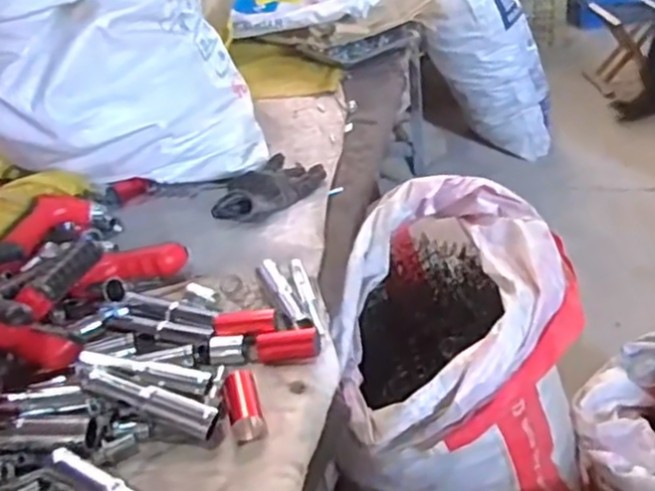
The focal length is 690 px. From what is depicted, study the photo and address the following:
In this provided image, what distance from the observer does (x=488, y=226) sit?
91.5cm

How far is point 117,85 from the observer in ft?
3.337

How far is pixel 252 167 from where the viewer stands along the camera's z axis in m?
1.087

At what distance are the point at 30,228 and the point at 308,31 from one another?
0.878 m

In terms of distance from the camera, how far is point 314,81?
4.771 feet

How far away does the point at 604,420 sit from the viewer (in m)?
1.110

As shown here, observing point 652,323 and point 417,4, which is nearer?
point 652,323

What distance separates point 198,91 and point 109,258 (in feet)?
1.041

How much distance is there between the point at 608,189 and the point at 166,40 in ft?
5.204

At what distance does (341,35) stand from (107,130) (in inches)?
27.40

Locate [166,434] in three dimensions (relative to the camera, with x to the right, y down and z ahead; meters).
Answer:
(-0.145, 0.174, 0.666)

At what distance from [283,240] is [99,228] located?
0.845 ft

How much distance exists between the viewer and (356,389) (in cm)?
81.2

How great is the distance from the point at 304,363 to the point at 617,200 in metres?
1.636

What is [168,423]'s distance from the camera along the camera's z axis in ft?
2.165

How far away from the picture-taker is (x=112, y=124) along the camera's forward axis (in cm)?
102.6

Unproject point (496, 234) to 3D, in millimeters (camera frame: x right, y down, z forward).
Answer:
(227, -16, 898)

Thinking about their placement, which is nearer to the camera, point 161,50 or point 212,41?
point 161,50

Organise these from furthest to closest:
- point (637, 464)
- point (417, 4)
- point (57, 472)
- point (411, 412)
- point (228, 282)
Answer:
point (417, 4) > point (637, 464) > point (228, 282) > point (411, 412) > point (57, 472)

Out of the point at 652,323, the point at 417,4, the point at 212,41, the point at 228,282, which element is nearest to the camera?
the point at 228,282

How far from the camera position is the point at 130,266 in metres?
0.870

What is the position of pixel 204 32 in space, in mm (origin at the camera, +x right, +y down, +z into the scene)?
(-199, -354, 1150)

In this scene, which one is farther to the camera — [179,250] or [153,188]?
[153,188]
